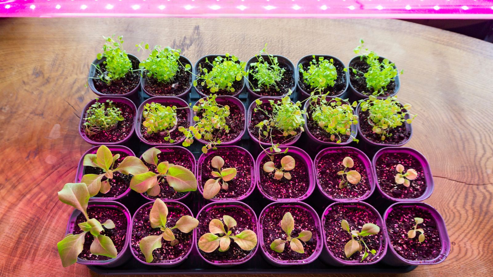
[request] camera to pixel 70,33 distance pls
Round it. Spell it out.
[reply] Fifty-three centimetres
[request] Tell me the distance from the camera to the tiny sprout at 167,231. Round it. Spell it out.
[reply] Thirty-five centimetres
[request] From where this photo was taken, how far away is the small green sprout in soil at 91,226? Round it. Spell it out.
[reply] Thirty-five centimetres
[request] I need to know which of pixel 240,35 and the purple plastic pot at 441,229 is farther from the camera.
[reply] Pixel 240,35
